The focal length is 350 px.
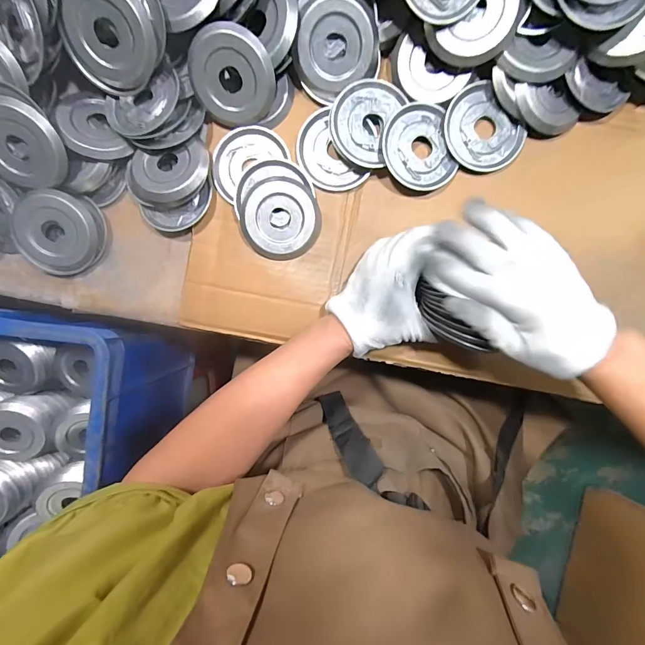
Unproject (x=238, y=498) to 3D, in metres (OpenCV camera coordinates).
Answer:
(-0.061, 0.129, 0.259)

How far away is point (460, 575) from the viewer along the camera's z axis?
0.220 m

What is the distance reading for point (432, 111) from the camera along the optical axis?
14.41 inches

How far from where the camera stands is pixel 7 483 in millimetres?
471

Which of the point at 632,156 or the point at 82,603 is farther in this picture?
the point at 632,156

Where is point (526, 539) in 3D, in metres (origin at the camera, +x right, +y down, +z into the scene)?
(0.588, 0.626, 1.017)

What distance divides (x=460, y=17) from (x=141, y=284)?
16.88 inches

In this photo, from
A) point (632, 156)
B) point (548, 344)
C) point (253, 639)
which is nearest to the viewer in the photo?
point (253, 639)

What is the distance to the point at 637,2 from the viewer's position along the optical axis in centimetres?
31.1

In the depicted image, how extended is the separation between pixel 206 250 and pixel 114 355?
0.163 metres

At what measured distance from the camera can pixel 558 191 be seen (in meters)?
0.379

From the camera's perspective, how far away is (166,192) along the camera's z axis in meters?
0.364

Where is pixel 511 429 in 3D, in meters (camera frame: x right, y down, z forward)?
(0.275, 0.155, 0.512)

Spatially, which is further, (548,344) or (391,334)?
(391,334)

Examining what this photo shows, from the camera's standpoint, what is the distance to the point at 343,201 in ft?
1.291

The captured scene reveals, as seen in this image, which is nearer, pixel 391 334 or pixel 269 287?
pixel 391 334

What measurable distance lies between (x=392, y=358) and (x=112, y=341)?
322 mm

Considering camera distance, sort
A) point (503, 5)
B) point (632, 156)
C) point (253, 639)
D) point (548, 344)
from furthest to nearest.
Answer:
point (632, 156), point (503, 5), point (548, 344), point (253, 639)

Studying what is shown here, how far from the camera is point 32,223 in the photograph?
0.388 metres

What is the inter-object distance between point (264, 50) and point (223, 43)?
0.038m

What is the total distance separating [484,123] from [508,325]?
230mm

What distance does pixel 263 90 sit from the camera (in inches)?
14.07

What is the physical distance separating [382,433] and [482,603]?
24.0 centimetres
